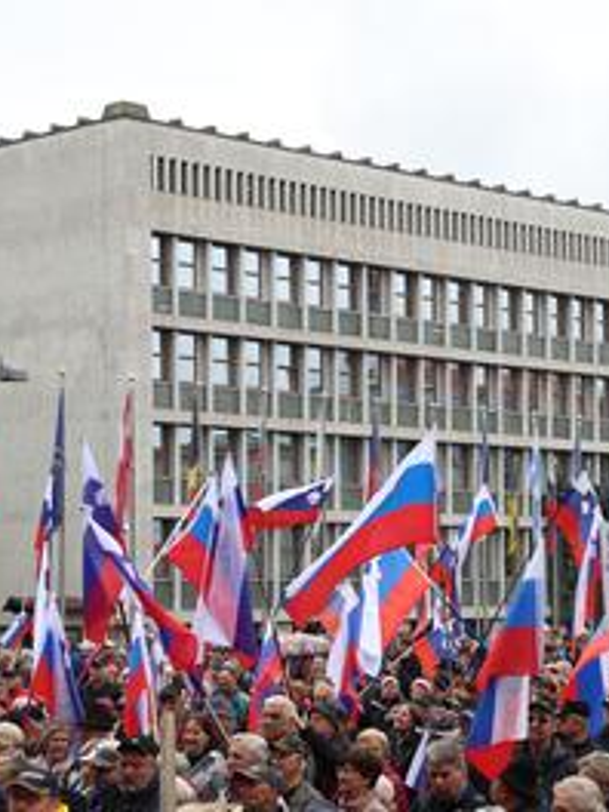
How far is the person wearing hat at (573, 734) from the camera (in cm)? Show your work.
Edge pixels: (565, 701), (580, 757)
Physical size ~ 31.4 cm
Size in pixels = sqrt((580 - 565)**2 + (757 - 701)**2) = 58 px
Focal length ~ 2740 px
Distance = focal length * physical size / size in pixels = 2740 * 31.4 / 58 = 1483.4 cm
